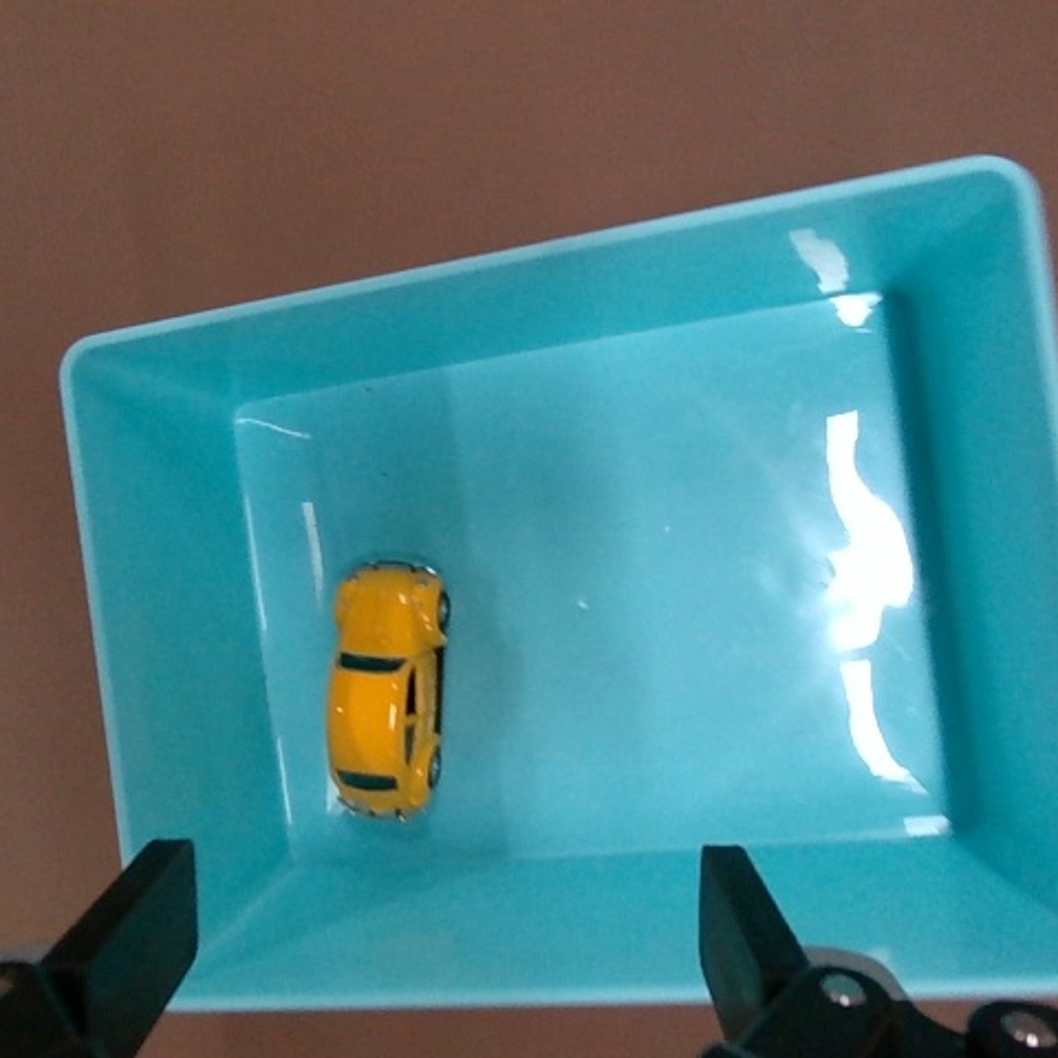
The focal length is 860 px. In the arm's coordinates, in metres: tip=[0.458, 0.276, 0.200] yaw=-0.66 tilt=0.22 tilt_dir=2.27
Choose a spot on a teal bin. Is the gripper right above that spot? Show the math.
Teal bin: pixel (146, 662)
Spot straight below the gripper: (585, 661)
Offset right in the image ≈ -0.158 m
Offset up in the image ≈ 0.011 m
Image right, in the arm's axes = (cos(yaw), sin(yaw)) = (cos(-0.66), sin(-0.66)) = (0.790, -0.613)
Image up, in the arm's axes = (-sin(yaw), cos(yaw)) = (0.613, 0.790)
Move = offset right · image right + offset up · image up = -0.158 · (0.790, -0.613) + 0.011 · (0.613, 0.790) = (-0.118, 0.106) m
New position = tip + move = (0.458, 0.276) + (-0.118, 0.106) = (0.340, 0.382) m
Length of the move = √((-0.118)² + 0.106²) = 0.159 m
Lined up (within 0.02 m)? 0.159 ≥ 0.02, so no
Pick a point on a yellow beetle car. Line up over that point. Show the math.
Yellow beetle car: pixel (386, 719)
Spot straight below the gripper: (585, 661)
Offset right in the image ≈ -0.075 m
Offset up in the image ≈ -0.018 m
Image right, in the arm's axes = (cos(yaw), sin(yaw)) = (cos(-0.66), sin(-0.66)) = (0.790, -0.613)
Image up, in the arm's axes = (-sin(yaw), cos(yaw)) = (0.613, 0.790)
Move = offset right · image right + offset up · image up = -0.075 · (0.790, -0.613) + (-0.018) · (0.613, 0.790) = (-0.070, 0.032) m
New position = tip + move = (0.458, 0.276) + (-0.070, 0.032) = (0.388, 0.308) m
Length of the move = √((-0.070)² + 0.032²) = 0.077 m
Lined up before moving (within 0.02 m)? 0.077 ≥ 0.02, so no
